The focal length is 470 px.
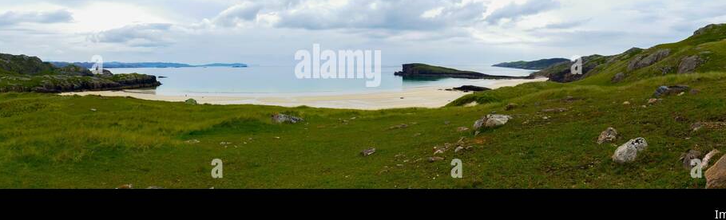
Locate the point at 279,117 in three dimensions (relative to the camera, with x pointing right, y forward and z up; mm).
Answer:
(-8096, 44538, -725)

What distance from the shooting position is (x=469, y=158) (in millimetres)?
22794

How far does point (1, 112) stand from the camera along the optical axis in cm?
5129

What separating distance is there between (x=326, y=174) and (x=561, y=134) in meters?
12.2

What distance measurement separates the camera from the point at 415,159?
2416 centimetres

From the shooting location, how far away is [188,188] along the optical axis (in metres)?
20.6

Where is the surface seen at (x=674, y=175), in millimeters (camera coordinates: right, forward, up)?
(10027, 15666, -2123)

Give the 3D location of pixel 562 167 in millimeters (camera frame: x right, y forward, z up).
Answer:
(7836, 18879, -2279)

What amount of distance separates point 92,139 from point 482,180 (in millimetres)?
24869

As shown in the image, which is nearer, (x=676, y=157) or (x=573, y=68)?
(x=676, y=157)

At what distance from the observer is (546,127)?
27.0 m

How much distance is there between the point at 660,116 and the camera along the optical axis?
2492cm

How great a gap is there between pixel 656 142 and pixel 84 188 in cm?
2443

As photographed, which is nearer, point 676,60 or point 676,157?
point 676,157

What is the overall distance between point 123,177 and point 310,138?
1502 cm

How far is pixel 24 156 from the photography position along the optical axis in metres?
25.5

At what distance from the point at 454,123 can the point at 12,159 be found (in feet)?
96.3

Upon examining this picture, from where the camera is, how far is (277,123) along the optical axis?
140 feet

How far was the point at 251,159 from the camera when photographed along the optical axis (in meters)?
27.8

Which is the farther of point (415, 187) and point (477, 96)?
point (477, 96)

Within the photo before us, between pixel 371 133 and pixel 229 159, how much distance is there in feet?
40.5
